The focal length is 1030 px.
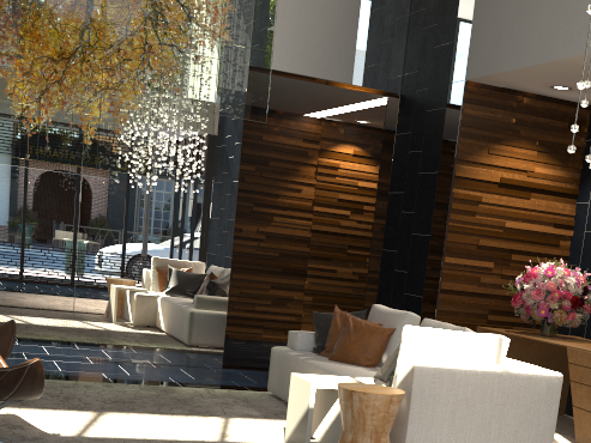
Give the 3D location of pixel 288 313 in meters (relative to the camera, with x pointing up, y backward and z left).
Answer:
(-1.15, -13.29, 0.10)

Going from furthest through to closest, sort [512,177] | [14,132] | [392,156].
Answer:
1. [392,156]
2. [512,177]
3. [14,132]

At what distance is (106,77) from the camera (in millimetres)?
8758

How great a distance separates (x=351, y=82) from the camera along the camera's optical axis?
10.4 metres

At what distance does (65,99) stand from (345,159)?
541cm

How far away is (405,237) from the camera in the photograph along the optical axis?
10.0 m

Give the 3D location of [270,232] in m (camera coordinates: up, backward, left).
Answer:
(-0.16, -13.21, 0.31)

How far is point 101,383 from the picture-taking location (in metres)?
8.26

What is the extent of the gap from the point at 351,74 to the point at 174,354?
3.15 meters

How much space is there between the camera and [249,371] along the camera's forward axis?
32.9ft

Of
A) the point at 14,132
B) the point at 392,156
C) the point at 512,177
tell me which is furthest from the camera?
the point at 392,156

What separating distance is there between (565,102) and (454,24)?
46.8 inches

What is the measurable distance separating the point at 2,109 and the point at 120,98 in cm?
89

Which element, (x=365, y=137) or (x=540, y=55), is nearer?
(x=540, y=55)

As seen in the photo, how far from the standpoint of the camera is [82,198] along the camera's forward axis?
961cm

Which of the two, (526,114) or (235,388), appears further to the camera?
(526,114)

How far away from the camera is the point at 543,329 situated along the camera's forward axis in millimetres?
8659

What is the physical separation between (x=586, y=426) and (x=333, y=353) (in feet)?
6.61

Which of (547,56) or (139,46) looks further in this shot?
(139,46)

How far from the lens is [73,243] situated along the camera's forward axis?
959cm

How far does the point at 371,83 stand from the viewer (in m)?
10.4

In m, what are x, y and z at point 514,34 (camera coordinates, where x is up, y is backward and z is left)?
(1.44, -8.53, -1.73)

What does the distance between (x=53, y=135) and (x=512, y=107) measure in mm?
3869
